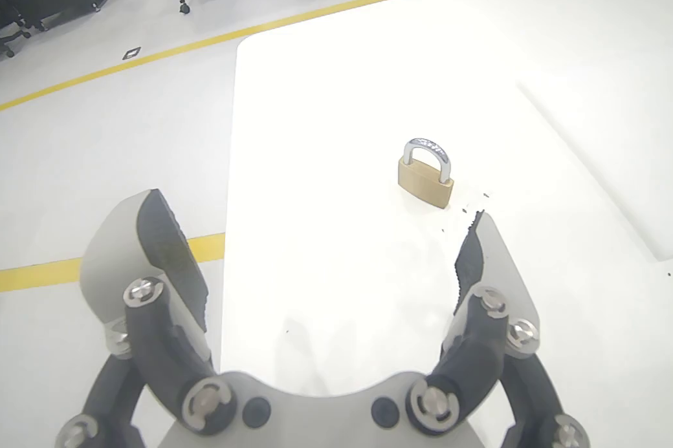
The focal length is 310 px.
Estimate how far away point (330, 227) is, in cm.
26.0
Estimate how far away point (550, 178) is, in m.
0.244
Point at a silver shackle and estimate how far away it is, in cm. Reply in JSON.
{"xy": [426, 144], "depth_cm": 21.0}
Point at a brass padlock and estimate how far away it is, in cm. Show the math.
Position in the image: (432, 185)
Opposite edges: (400, 159), (453, 181)
Apparent size = √((453 - 400)² + (181 - 159)²) = 57 px
Physical size ≈ 4.2 cm
Depth = focal length · physical size / apparent size = 310 · 4.2 / 57 = 22.8 cm
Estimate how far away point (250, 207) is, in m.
0.285
